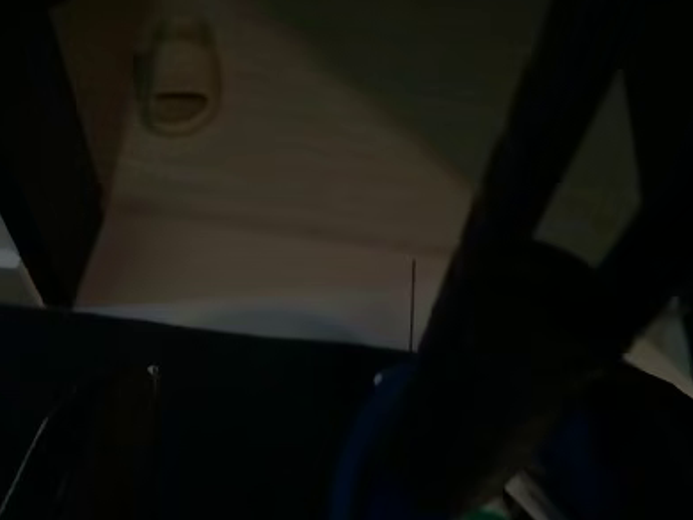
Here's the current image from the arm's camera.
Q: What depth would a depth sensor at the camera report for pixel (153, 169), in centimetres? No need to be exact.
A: 93cm.
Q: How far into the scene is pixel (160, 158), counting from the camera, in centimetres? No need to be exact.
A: 94cm.
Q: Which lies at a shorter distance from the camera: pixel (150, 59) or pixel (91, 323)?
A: Pixel (91, 323).
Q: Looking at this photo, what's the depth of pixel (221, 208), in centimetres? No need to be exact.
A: 90cm.
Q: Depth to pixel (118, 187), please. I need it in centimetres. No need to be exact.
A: 91cm.
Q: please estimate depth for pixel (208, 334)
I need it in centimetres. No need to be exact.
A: 81cm.
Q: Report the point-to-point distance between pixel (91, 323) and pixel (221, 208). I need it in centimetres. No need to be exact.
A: 22cm.
